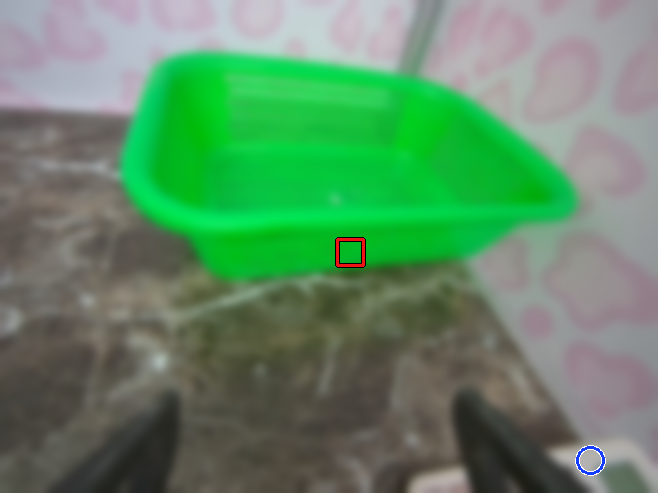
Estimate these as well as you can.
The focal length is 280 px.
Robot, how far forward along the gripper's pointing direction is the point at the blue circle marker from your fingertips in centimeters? 3.1 cm or so.
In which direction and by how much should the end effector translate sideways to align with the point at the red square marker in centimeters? Something like 3.1 cm right.
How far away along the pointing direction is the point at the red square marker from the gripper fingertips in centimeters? The point at the red square marker: 14.0 cm.
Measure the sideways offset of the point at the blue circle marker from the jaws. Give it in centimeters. About 16.6 cm right, I think.
